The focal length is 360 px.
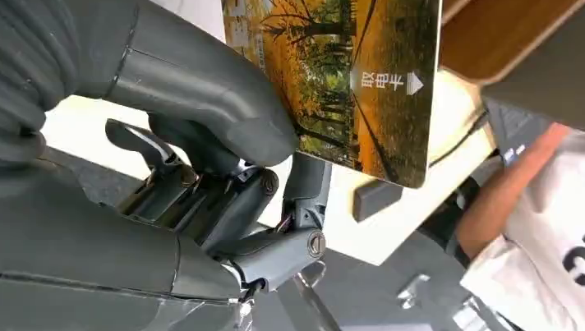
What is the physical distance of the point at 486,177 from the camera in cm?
76.7

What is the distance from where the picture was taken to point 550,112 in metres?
0.350

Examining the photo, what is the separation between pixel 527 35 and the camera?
165 millimetres

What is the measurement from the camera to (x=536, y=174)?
68.8 cm

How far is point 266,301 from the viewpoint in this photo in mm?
1532

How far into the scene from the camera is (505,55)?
0.167 m
